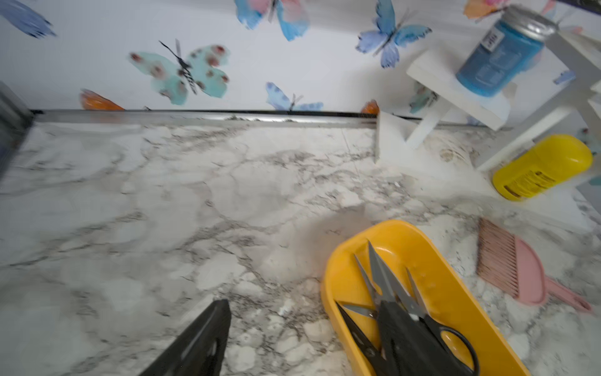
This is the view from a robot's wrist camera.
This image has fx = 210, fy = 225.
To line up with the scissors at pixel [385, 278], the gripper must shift right.
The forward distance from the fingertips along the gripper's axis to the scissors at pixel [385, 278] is 14.1 centimeters.
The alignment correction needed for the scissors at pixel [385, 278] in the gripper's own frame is 10.9 centimeters to the right and 13.6 centimeters down.
